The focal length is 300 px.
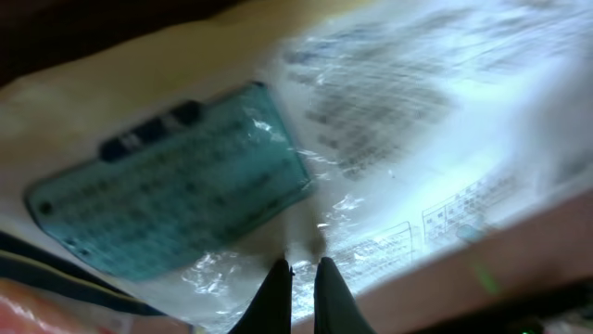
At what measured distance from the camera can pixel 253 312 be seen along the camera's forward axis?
0.062 meters

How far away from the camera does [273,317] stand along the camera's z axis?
0.061 metres

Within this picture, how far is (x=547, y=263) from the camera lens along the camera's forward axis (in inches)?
12.45

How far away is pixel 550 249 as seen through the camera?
292 mm

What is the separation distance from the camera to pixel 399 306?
289 mm

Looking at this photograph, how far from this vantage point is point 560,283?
0.371 m

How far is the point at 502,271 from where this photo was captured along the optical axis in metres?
0.295

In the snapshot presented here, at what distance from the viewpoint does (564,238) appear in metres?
0.285

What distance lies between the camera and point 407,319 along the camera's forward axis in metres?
0.320
